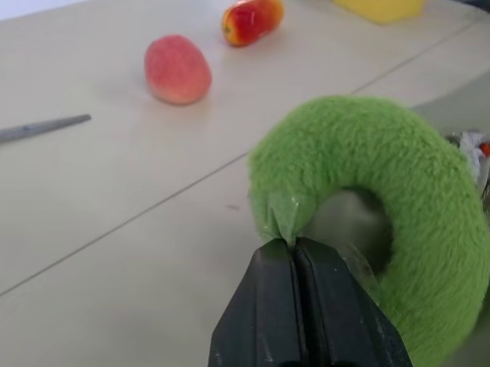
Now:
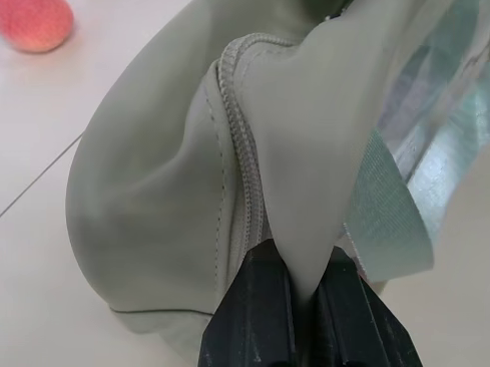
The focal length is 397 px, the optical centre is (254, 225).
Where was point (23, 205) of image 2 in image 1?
[135, 230]
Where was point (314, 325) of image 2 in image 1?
on the gripper
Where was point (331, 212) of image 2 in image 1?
moved
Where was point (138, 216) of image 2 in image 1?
hidden
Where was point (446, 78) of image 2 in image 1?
out of view
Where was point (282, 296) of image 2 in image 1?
on the gripper
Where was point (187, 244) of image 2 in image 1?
hidden
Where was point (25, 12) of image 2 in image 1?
[178, 70]
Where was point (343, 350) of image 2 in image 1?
on the gripper
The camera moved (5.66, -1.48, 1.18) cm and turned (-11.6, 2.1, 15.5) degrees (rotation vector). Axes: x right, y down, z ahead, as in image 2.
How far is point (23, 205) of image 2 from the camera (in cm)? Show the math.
Match in image 1: (135, 230)
Lens distortion: small
Without the rotation = (135, 230) rotated by (11.6, -2.1, -15.5) degrees = (113, 184)
Parallax in x = 113 - 23 = 90 px
Pixels from centre = 113 - 254 = -141 px
Depth = (focal length * move right - pixels from centre * move ahead) / parallax = (397 * 5.66 - (-141) * 1.18) / 90 = (2247.02 - (-166.38)) / 90 = 2413.4 / 90 = 26.8 cm
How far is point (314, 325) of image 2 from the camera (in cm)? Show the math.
Match in image 1: it moves with the camera, so can't triangulate
Estimated depth ≈ 7.1 cm
